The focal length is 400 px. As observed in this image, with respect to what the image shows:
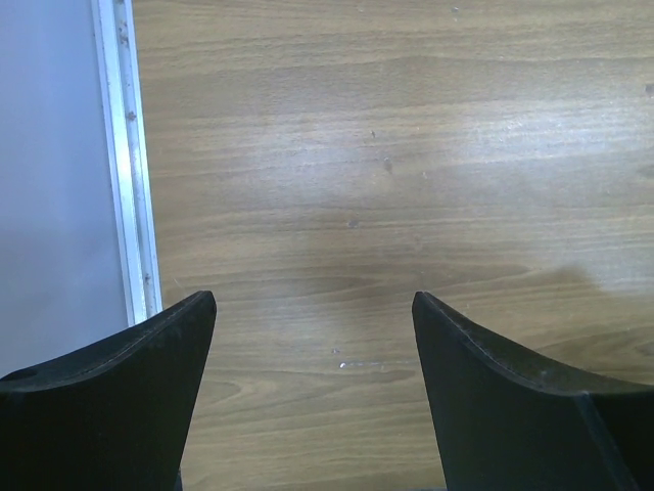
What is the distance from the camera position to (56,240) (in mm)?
309

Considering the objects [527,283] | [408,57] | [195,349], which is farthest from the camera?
[527,283]

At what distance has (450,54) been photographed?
276 millimetres

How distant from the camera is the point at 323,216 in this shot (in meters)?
0.291

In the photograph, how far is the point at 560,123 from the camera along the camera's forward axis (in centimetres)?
28.4

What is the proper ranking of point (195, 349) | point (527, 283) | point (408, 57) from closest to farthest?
point (195, 349) → point (408, 57) → point (527, 283)

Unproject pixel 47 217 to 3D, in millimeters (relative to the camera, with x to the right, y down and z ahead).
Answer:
(-216, -25, 303)

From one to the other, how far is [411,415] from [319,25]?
0.297 metres

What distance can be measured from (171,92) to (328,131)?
4.47 inches

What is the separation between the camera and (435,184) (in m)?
0.289

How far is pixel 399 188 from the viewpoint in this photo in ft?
0.948

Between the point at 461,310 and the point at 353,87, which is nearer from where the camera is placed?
the point at 353,87

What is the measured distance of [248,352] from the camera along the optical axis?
30.5 centimetres

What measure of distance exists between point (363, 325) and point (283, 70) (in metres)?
0.193

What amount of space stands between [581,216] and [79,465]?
0.327 metres

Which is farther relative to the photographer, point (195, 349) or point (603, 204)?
point (603, 204)

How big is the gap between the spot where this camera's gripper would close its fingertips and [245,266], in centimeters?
15.7

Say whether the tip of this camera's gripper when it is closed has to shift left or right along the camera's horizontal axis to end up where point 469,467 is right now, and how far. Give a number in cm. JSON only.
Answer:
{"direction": "right", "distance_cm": 3.9}

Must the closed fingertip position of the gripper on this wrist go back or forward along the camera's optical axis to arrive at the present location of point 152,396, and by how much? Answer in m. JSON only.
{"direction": "back", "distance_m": 0.050}

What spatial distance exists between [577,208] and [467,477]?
0.263 meters

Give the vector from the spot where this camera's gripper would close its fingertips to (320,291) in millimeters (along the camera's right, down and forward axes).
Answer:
(-1, 12, 150)

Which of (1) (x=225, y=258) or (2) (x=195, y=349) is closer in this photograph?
(2) (x=195, y=349)

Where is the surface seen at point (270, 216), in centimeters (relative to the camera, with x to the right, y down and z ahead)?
(-4.3, -2.5, 29.1)

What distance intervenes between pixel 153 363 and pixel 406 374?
24.3 centimetres

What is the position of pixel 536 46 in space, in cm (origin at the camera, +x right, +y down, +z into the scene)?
(14.5, -14.2, 27.6)

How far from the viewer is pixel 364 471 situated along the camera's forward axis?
32.0cm

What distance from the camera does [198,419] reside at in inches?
12.32
